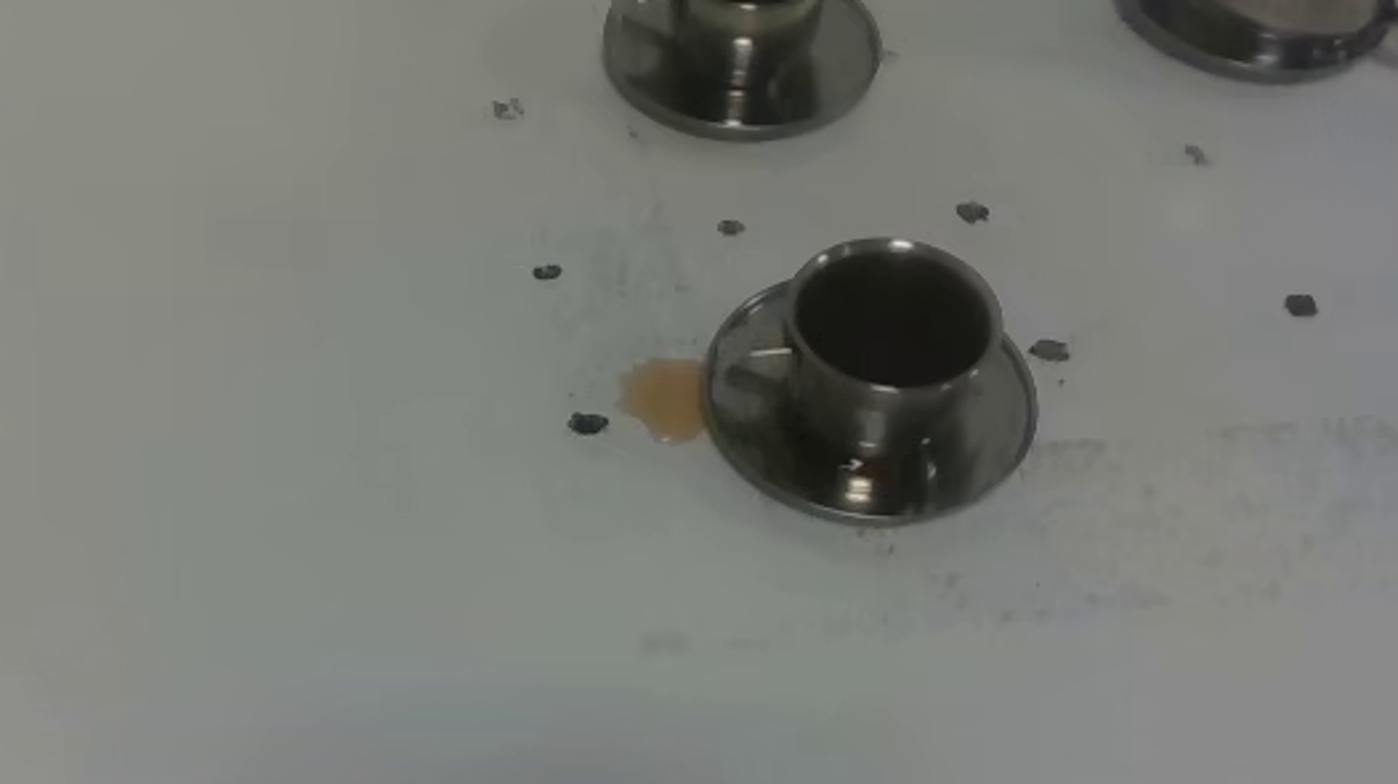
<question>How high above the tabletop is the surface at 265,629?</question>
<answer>Its height is 0.0 centimetres.</answer>
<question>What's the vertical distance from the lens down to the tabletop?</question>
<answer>It's 34.5 centimetres up.</answer>
